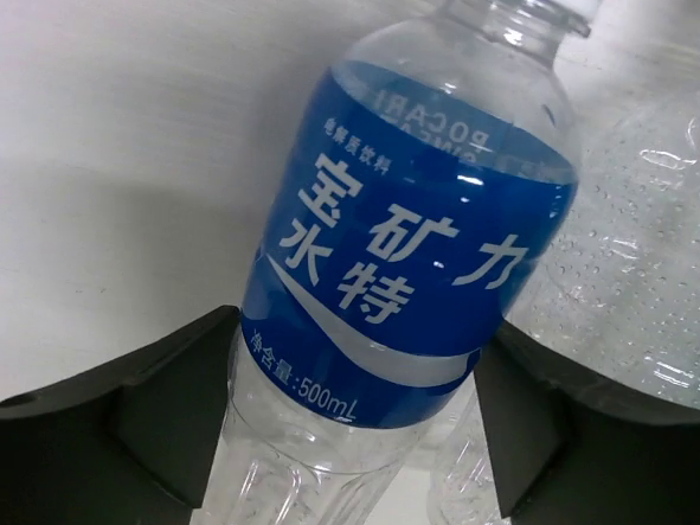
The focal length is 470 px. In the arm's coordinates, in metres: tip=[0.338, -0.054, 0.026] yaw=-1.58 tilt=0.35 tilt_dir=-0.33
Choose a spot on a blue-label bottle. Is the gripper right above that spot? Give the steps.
Blue-label bottle: at (415, 237)
Spot straight below the gripper: (353, 317)
Error right in the image ~ 0.009 m
Error up in the image ~ 0.053 m
Image right, in the arm's axes = (cos(yaw), sin(yaw)) = (cos(-1.58), sin(-1.58)) = (-0.009, -1.000)
Image up, in the arm's axes = (-sin(yaw), cos(yaw)) = (1.000, -0.009)
Move = error right * image right + error up * image up = 0.009 * (-0.009, -1.000) + 0.053 * (1.000, -0.009) = (0.053, -0.009) m
Goal = tip + move = (0.338, -0.054) + (0.053, -0.009) = (0.391, -0.063) m
Length of the move = sqrt(0.053**2 + (-0.009)**2) = 0.054 m
Lined up (within 0.02 m)? 0.054 >= 0.02, so no
